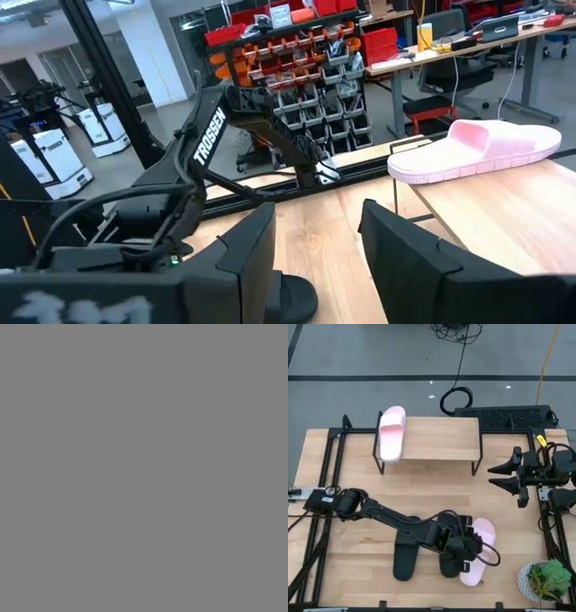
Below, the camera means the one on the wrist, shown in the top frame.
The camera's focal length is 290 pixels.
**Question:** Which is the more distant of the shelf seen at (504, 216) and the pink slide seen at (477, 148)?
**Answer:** The pink slide.

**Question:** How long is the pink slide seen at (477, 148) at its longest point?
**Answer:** About 252mm.

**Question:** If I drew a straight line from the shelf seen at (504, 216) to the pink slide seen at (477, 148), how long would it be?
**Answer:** About 122mm.

